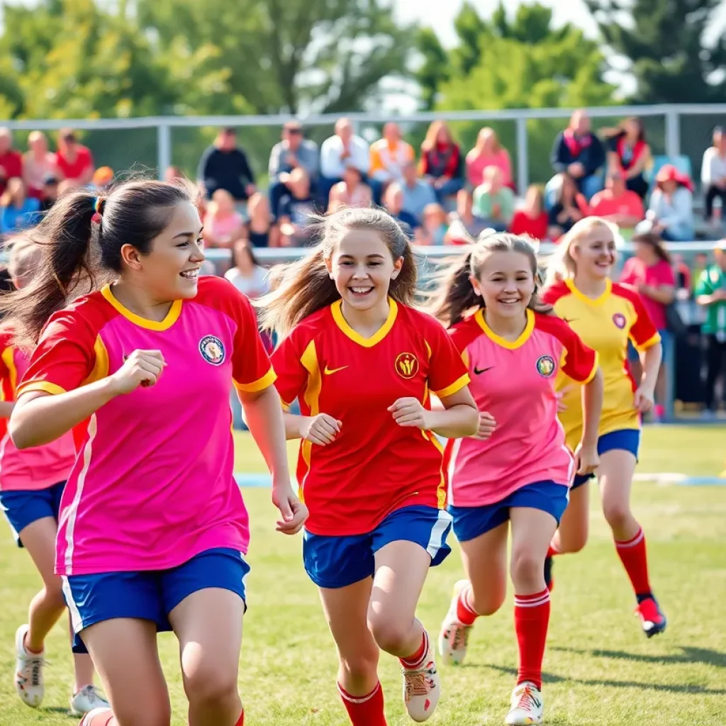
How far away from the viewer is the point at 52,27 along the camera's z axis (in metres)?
51.8

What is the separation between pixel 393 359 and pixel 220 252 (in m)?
11.5

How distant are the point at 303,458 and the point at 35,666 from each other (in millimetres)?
1652

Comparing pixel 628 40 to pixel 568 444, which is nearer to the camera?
pixel 568 444

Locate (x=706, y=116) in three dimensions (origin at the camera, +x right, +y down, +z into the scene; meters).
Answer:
(4.74, -3.40, 18.69)

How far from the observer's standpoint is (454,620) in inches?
251

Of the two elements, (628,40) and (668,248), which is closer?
(668,248)

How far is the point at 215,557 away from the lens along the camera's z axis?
4.08 metres

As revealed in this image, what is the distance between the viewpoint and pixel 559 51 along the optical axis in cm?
5722

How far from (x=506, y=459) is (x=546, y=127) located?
1449 centimetres

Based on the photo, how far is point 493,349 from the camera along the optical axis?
6.05 meters

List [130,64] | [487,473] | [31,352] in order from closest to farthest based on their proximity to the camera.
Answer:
[31,352] < [487,473] < [130,64]

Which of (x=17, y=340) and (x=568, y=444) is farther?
(x=568, y=444)

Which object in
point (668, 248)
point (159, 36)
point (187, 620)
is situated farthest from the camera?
point (159, 36)

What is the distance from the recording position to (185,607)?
3.98m

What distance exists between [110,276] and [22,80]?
44153 millimetres

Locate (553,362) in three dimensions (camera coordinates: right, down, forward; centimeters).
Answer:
(86, 0, 613)

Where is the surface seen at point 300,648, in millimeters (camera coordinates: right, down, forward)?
(-305, 1403, 6652)

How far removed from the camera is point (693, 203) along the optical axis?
1861 cm

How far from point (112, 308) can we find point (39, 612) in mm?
2124

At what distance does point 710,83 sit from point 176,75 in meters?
22.2

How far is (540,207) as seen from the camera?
55.5 feet

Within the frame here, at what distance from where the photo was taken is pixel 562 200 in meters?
17.4
